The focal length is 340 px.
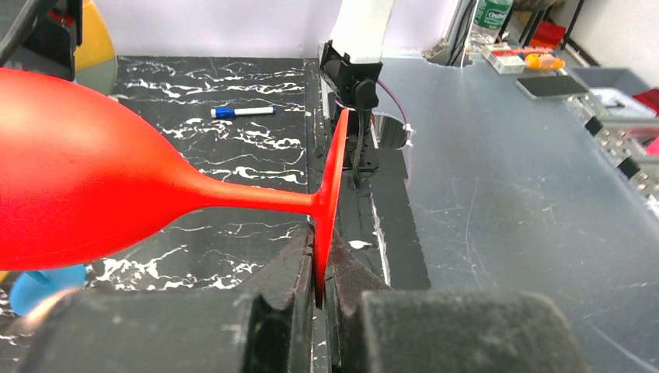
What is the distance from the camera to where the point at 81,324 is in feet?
0.103

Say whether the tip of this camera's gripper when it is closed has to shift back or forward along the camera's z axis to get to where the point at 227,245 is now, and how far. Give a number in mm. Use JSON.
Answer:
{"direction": "forward", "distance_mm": 281}

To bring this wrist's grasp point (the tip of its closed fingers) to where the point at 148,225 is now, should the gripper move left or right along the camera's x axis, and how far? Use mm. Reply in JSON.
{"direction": "left", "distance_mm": 65}

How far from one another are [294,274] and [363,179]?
43.5cm

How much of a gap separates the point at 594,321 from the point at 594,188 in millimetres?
247

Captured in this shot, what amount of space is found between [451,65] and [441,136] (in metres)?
0.259

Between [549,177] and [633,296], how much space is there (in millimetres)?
203

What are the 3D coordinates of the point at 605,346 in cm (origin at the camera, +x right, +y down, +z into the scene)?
(32.5, 18.0, 38.2)

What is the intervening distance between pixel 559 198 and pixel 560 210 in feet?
0.086

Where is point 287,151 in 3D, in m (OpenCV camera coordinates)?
(-0.058, -0.063, 0.547)

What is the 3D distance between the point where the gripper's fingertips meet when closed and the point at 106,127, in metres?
0.091

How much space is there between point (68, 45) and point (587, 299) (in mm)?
593

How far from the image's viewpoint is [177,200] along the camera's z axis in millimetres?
128

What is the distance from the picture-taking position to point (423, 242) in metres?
0.452

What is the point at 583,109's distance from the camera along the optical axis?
67.8cm

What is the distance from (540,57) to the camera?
0.750 meters

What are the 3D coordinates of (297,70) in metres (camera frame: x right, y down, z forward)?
(-0.055, -0.250, 0.703)

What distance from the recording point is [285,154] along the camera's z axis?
54.3cm

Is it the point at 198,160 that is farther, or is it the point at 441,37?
the point at 441,37

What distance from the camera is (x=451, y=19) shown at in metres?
0.715

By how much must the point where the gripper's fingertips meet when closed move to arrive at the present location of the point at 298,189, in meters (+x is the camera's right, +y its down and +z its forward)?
(-0.035, -0.019, 0.349)

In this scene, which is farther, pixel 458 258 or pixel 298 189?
pixel 298 189

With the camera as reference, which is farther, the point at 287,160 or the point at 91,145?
the point at 287,160

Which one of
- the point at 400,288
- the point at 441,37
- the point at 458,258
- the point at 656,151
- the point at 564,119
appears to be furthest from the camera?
the point at 441,37

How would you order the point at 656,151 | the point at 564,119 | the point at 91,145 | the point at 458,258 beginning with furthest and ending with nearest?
1. the point at 564,119
2. the point at 656,151
3. the point at 458,258
4. the point at 91,145

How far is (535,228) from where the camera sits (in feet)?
1.581

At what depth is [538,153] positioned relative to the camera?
589 mm
